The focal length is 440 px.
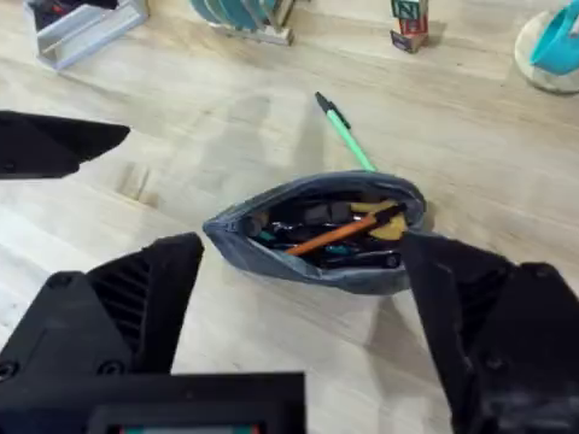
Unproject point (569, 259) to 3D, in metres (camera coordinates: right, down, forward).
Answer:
(0.259, 0.040, 0.403)

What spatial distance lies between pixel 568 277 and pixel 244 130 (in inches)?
15.42

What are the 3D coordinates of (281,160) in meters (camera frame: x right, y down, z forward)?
(-0.009, -0.068, 0.535)

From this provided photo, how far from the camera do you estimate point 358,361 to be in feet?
1.461

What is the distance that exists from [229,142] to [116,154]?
18.0 cm

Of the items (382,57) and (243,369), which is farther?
(382,57)

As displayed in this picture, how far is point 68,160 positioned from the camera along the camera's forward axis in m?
0.301

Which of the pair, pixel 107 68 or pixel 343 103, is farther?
pixel 107 68

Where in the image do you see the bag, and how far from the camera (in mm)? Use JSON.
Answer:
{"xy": [372, 280], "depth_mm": 389}

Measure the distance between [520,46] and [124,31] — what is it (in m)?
0.562

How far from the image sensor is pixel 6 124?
0.279m

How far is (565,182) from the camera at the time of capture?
0.421m

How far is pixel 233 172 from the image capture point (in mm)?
555

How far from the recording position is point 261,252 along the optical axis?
419 mm

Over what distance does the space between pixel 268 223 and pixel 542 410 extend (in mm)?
379

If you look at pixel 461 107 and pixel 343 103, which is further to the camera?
pixel 343 103

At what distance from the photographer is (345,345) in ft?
1.490

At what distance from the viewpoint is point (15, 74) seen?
0.758 meters
